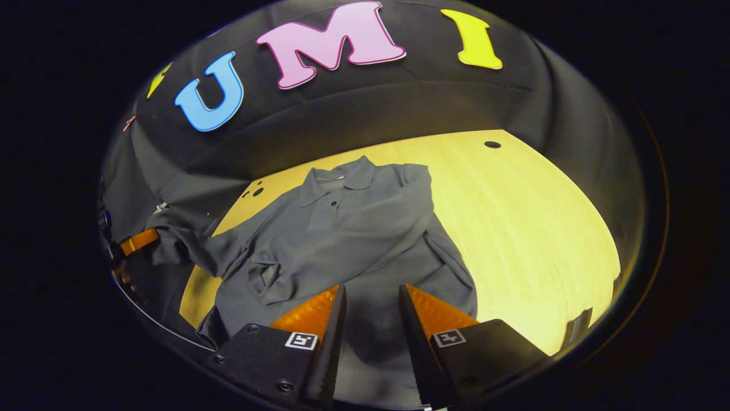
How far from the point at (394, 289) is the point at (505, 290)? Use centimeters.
About 14.7 centimeters, straight-line.
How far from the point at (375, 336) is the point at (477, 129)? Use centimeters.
About 68.7 centimeters, straight-line.
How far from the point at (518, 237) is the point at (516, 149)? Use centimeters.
About 35.5 centimeters, straight-line.
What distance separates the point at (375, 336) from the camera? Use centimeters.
Roughly 16.2 centimeters.
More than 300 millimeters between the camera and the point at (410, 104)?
Yes.
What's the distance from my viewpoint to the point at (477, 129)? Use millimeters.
Around 486 millimeters.
